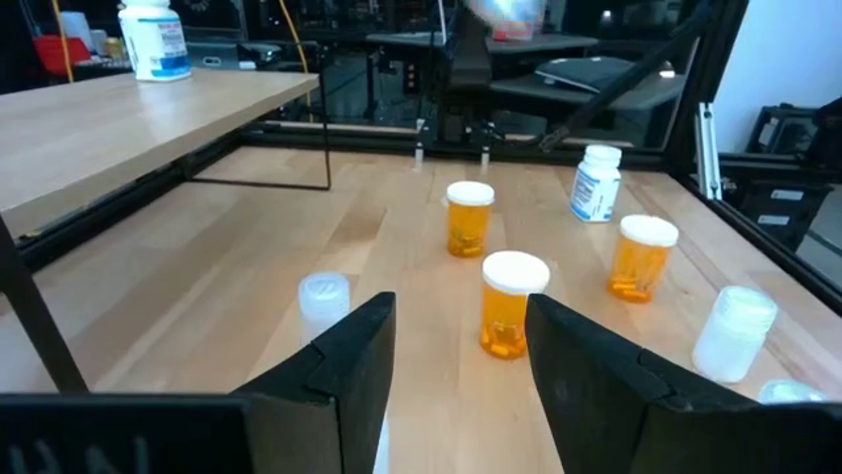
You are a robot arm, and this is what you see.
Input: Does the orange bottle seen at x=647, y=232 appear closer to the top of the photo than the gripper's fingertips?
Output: yes
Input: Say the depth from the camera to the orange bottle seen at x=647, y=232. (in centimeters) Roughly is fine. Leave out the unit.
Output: 35
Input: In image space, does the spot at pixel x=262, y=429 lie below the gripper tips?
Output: yes
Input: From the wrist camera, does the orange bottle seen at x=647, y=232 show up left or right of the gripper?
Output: right
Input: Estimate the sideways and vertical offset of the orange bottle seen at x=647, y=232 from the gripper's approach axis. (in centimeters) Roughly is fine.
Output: right: 17 and down: 6
